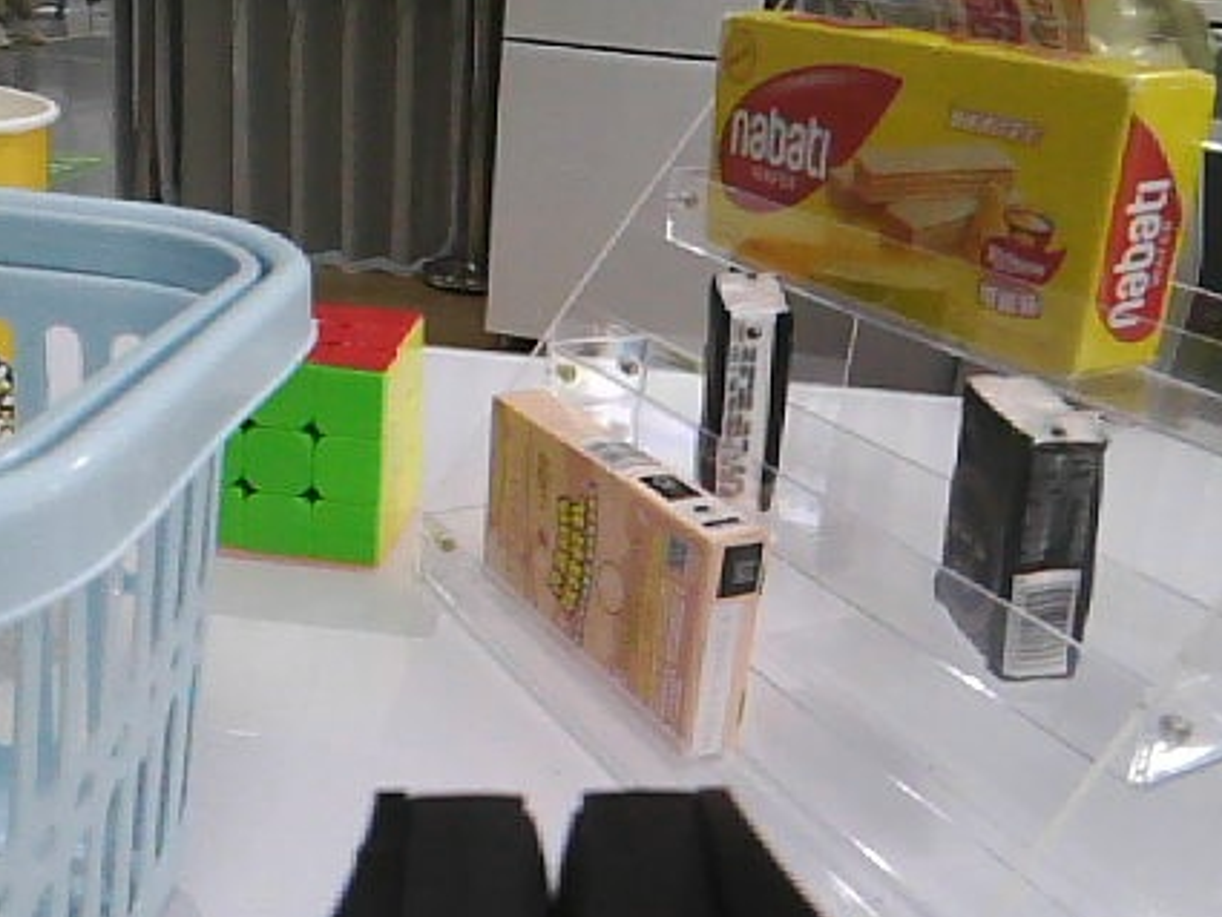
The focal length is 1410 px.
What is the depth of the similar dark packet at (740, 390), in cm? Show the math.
Physical span ≈ 2.9 cm
Endpoints: (703, 387), (786, 394)
Span in the image = √((786 − 703)² + (394 − 387)²) = 83 px
Depth = focal length × physical span ÷ span in the image = 1410 × 2.9 ÷ 83 = 49.3 cm
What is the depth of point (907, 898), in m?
0.433
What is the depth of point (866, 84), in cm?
49.2
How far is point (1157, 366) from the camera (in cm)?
44.0
